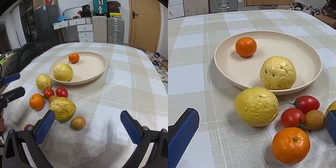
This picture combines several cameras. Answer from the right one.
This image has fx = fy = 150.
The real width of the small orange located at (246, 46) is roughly 47 mm.
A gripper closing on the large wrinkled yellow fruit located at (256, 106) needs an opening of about 56 mm.
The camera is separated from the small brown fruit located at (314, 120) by 188 mm.
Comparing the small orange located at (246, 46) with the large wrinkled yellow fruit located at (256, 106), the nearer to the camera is the large wrinkled yellow fruit.
